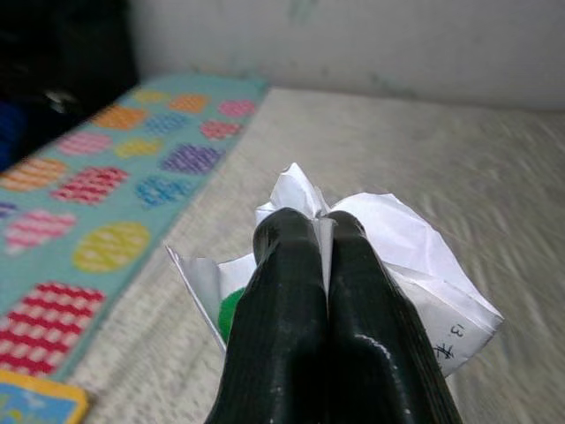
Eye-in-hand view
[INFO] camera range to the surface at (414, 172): 88 cm
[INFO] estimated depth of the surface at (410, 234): 12 cm
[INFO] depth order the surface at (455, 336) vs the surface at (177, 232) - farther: the surface at (177, 232)
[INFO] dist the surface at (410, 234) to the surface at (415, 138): 99 cm
